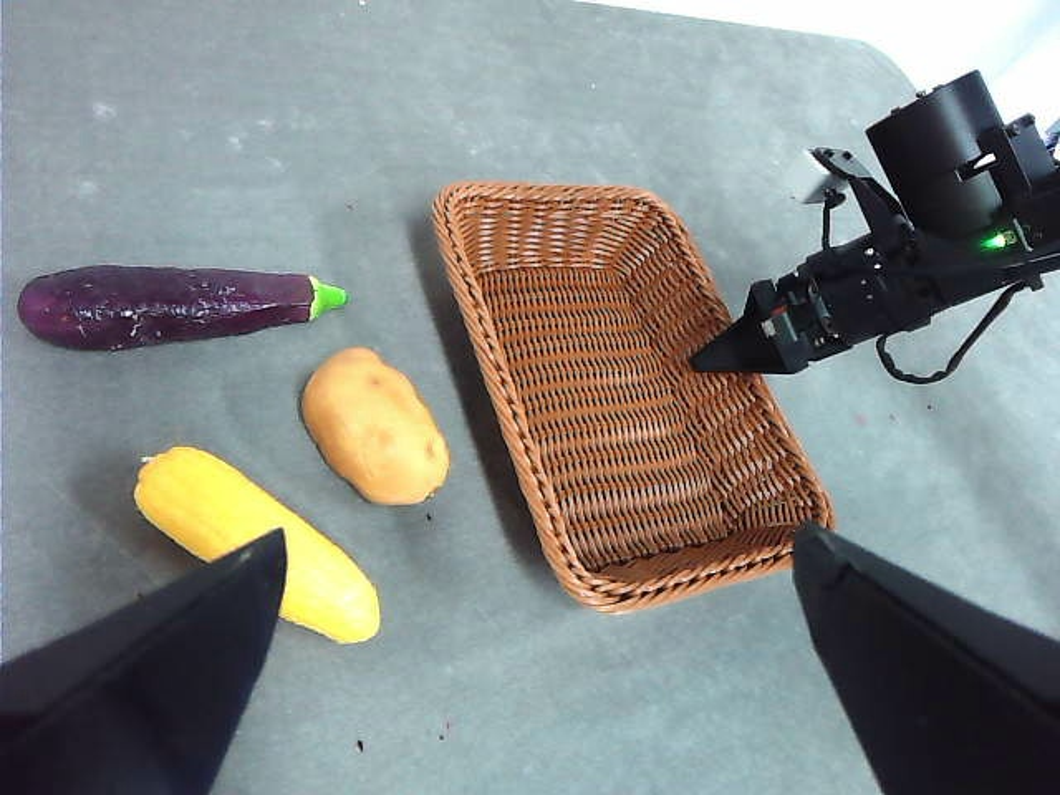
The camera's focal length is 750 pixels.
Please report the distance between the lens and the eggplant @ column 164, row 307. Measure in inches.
Approximately 16.0 in.
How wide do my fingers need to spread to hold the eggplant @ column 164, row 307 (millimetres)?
Around 40 mm, I'd say.
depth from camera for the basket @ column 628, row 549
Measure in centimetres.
It's 46.2 cm away.
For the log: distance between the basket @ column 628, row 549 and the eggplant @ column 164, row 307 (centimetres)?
Around 29.8 cm.
